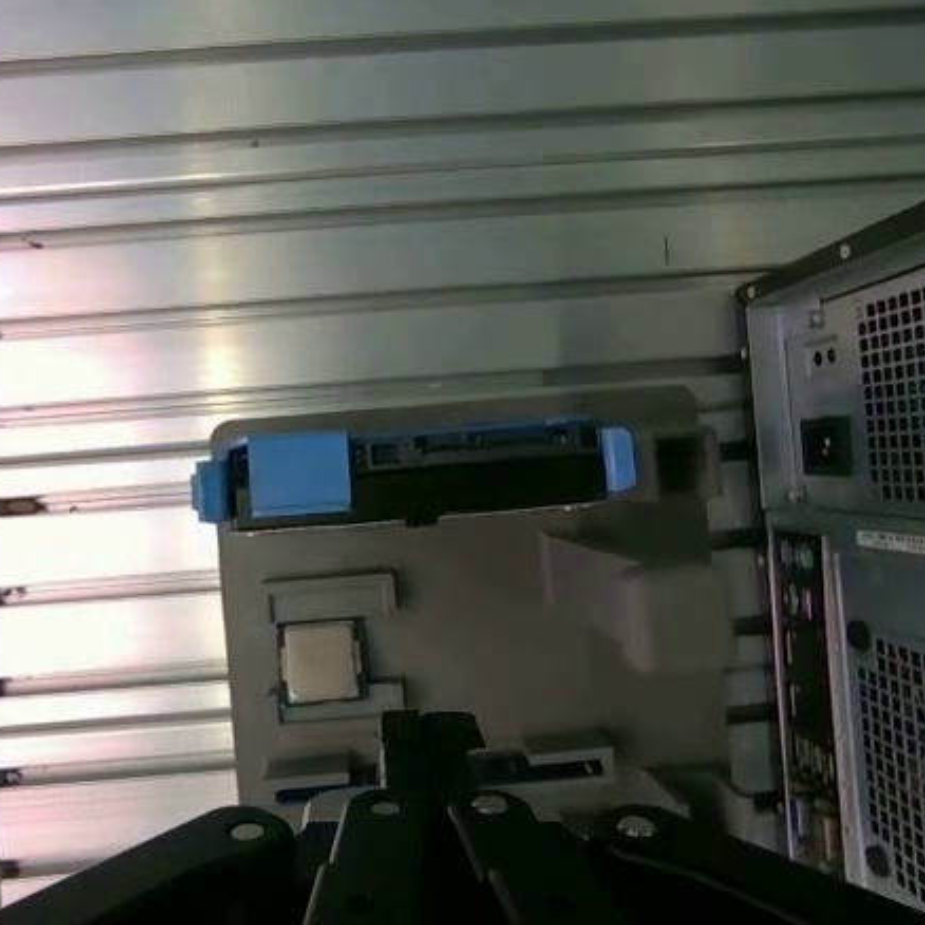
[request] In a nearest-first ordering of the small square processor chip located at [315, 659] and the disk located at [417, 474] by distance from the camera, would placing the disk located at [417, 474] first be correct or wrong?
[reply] correct
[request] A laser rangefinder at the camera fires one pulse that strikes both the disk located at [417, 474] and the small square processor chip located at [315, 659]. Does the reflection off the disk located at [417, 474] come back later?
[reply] no
